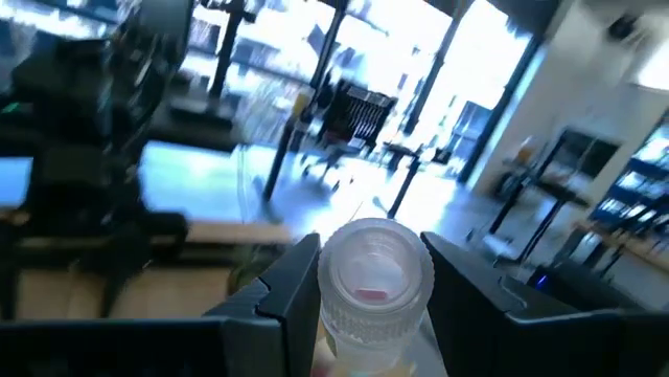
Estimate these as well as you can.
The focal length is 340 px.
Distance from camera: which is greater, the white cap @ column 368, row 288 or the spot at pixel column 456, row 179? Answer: I think the spot at pixel column 456, row 179.
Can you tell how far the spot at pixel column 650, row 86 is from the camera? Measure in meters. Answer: Depth: 3.833 m.
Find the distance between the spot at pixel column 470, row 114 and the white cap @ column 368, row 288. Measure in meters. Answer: About 4.638 m.
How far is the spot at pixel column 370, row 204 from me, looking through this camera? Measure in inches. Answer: Depth: 146.3 in.
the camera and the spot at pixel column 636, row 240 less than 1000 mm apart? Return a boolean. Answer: false
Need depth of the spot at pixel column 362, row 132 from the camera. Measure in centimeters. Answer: It's 260.0 cm away.
